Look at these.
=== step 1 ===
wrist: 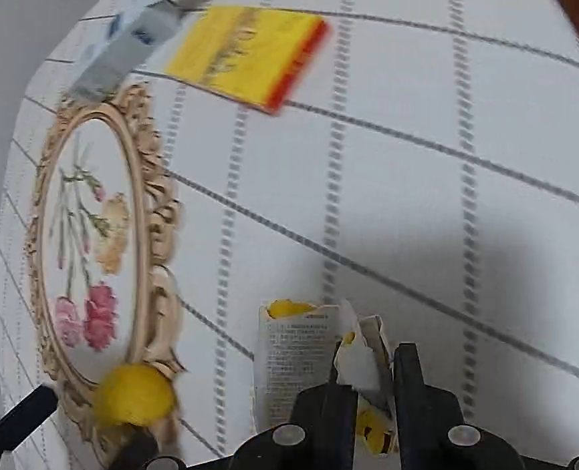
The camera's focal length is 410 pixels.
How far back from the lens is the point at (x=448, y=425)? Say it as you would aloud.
seven centimetres
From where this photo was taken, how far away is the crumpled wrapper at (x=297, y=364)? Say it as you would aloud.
eleven centimetres
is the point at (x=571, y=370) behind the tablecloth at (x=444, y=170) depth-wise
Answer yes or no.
no
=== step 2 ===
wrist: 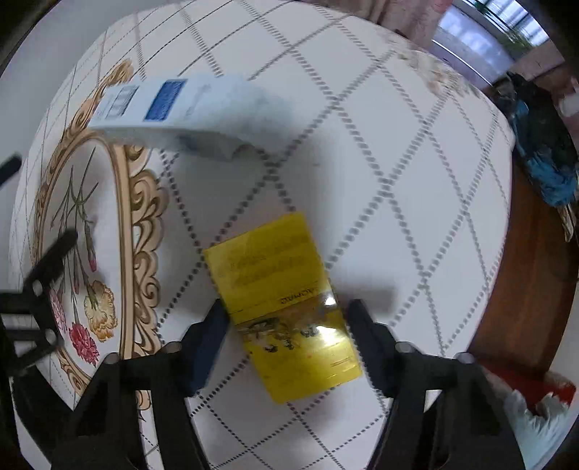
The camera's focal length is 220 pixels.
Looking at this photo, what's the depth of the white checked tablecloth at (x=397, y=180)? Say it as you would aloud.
twelve centimetres
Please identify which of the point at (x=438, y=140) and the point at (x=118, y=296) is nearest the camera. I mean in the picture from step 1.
the point at (x=438, y=140)
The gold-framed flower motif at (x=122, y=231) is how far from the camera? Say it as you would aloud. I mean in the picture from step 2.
twelve centimetres
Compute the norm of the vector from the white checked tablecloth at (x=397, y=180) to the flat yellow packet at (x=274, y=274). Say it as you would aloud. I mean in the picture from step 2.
nine centimetres
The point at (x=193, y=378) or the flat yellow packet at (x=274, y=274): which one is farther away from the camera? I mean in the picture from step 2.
the flat yellow packet at (x=274, y=274)
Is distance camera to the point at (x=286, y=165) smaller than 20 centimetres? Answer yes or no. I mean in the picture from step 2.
yes
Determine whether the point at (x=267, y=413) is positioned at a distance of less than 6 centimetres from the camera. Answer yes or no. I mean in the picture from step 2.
no
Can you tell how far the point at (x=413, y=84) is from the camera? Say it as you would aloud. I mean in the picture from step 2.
eleven centimetres
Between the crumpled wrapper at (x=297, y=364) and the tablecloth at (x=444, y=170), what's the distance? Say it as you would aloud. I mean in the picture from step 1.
nine centimetres
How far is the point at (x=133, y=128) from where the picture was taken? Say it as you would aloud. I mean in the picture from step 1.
twenty-seven centimetres
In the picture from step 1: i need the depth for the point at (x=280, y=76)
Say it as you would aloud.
nineteen centimetres
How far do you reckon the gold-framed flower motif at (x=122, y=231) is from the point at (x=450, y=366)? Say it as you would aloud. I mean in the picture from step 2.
nineteen centimetres
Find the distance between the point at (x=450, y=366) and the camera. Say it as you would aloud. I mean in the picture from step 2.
six centimetres
